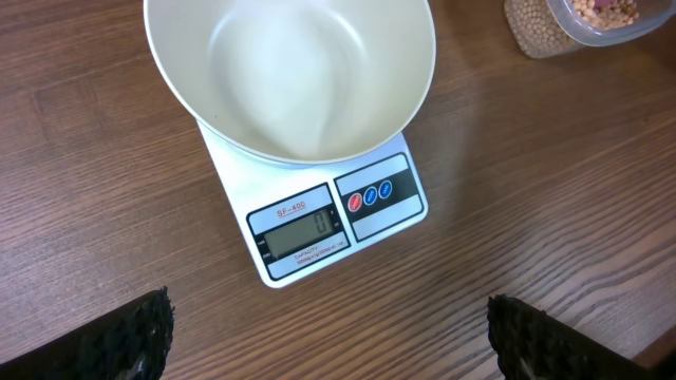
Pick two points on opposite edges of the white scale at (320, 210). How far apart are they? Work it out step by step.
Actual size ≈ 14.9 cm
Edge pixels: (233, 208), (403, 139)
Apparent size = sqrt((403 - 233)^2 + (208 - 139)^2) = 183 px
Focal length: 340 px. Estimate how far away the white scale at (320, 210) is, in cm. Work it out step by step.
Distance = focal length * actual size / apparent size = 340 * 14.9 / 183 = 27.7 cm
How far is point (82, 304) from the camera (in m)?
0.238
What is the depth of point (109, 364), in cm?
7.1
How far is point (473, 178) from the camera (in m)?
0.331
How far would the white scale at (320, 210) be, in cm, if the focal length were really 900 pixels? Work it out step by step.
Distance = focal length * actual size / apparent size = 900 * 14.9 / 183 = 73.3 cm
